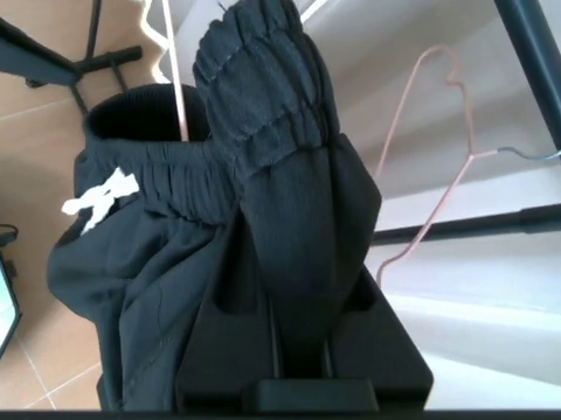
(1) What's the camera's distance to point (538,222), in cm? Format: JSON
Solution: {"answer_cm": 32.8}
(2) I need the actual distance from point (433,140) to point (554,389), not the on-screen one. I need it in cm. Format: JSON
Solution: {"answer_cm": 48.3}
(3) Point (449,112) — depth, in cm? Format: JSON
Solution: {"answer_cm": 65.6}
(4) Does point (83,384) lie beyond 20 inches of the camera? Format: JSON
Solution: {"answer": true}
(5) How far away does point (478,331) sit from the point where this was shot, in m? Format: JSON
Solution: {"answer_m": 0.785}
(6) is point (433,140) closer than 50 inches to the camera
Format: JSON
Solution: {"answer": true}
